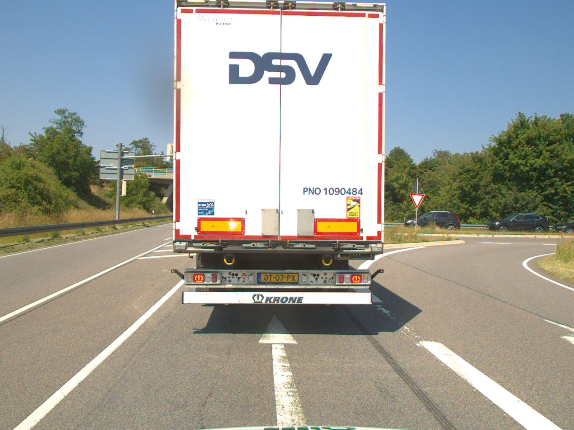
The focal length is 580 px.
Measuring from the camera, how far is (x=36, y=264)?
1574 cm

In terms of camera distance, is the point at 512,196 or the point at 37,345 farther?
the point at 512,196

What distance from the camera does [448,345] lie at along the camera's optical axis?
678cm

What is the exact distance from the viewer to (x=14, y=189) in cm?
3370

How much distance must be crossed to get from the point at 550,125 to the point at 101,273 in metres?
47.6

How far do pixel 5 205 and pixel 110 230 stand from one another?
6677 millimetres

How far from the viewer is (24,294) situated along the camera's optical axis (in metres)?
10.2

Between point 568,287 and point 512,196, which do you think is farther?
point 512,196

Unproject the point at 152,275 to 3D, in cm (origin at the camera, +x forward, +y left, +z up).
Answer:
(1331, 311, -134)

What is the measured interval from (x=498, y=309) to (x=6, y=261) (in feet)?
45.0

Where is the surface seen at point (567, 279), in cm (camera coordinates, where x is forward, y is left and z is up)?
(1509, -724, -159)

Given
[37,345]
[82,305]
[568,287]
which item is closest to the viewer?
[37,345]

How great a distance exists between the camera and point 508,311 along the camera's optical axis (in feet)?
30.2

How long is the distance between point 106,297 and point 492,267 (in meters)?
12.2

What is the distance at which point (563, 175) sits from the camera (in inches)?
2041

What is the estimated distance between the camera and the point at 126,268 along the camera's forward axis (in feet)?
48.4

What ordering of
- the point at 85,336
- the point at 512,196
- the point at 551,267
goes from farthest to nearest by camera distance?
the point at 512,196, the point at 551,267, the point at 85,336

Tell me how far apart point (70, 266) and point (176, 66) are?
10.4 metres

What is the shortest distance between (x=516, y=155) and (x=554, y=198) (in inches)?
196

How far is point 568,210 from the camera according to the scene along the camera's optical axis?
5132 cm

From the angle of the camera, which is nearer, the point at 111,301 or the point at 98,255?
the point at 111,301

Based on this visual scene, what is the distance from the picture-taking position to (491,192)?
5452 cm

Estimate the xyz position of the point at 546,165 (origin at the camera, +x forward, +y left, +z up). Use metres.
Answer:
(51.43, -22.89, 4.20)
